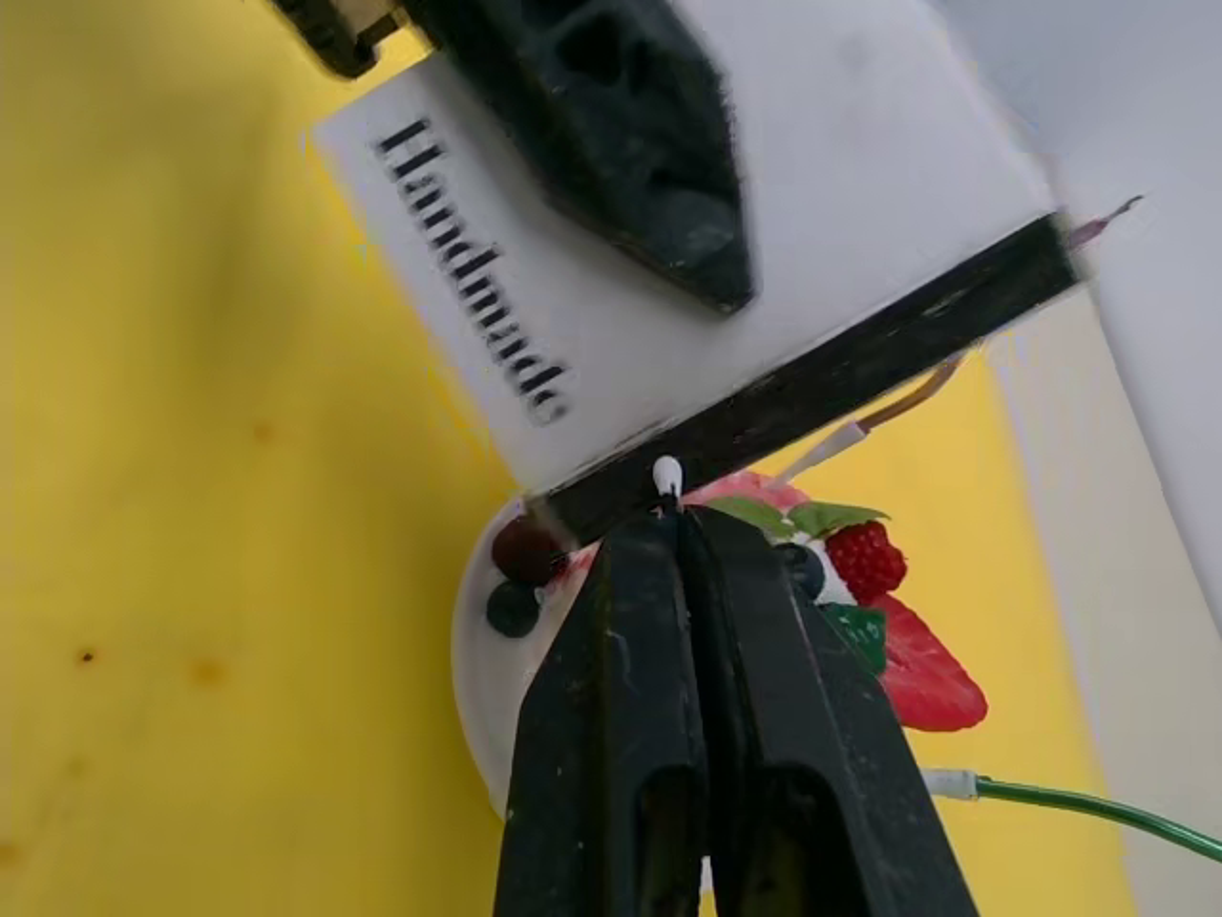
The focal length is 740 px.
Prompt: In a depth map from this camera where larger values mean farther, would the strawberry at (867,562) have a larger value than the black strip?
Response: yes

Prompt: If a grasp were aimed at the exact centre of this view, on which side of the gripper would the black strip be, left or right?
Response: right

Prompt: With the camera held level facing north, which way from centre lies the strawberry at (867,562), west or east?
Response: east

